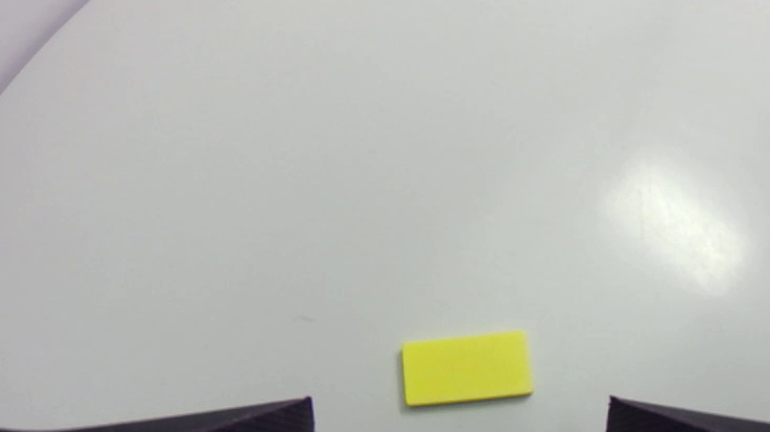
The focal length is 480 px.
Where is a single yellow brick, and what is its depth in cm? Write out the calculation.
Pixel: (467, 366)
Opposite edges: (403, 375), (529, 363)
Size in the image = √((529 − 403)² + (375 − 363)²) = 127 px
Physical size ≈ 4.2 cm
Distance = focal length × physical size / size in the image = 480 × 4.2 / 127 = 15.9 cm
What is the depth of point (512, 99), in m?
0.19
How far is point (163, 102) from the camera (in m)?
0.21
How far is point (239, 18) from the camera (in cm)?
22.8
